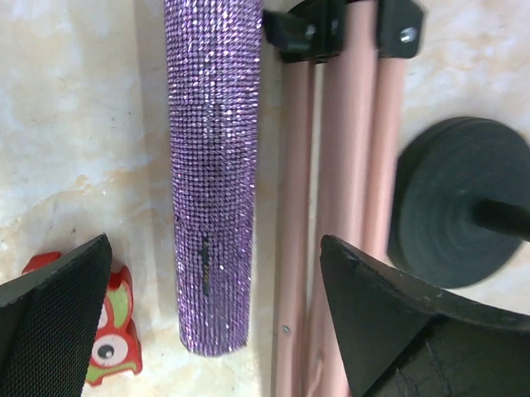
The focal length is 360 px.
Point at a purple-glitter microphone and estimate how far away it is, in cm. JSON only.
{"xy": [214, 26], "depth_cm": 13.7}
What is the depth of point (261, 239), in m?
0.204
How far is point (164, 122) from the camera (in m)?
0.178
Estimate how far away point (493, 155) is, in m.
0.209
